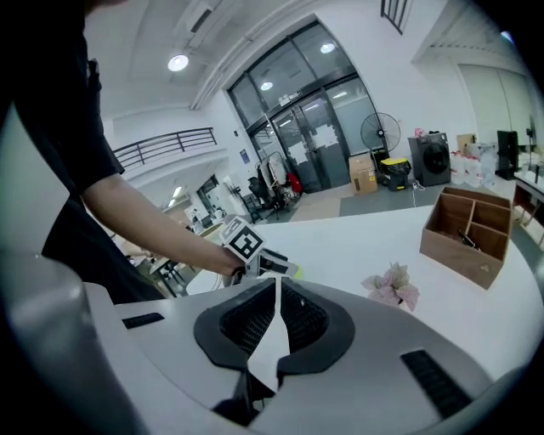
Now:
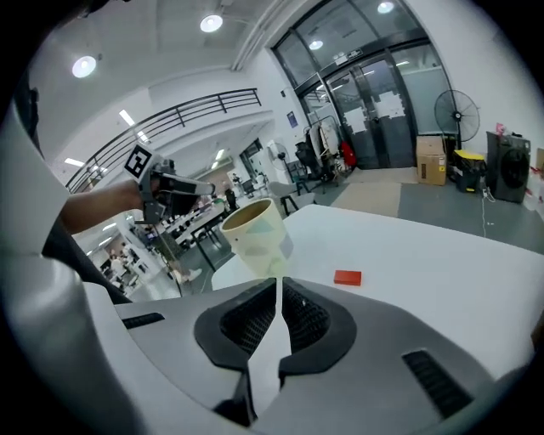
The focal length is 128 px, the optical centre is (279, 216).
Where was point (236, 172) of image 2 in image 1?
[195, 208]
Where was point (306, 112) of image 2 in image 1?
[256, 149]
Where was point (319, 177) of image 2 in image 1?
[271, 206]
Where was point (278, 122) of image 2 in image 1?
[232, 160]
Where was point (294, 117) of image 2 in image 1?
[246, 154]
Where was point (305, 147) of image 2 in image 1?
[257, 181]
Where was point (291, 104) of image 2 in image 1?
[243, 143]
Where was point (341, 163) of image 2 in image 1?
[289, 191]
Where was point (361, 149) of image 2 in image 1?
[305, 176]
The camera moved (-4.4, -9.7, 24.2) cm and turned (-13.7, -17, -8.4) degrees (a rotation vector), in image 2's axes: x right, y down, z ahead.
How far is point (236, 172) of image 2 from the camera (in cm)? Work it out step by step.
In image 1: (195, 208)
Lens distortion: too large to triangulate
Estimated depth ≈ 502.2 cm
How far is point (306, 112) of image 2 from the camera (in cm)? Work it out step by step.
In image 1: (256, 149)
Lens distortion: too large to triangulate
Estimated depth ≈ 309.1 cm
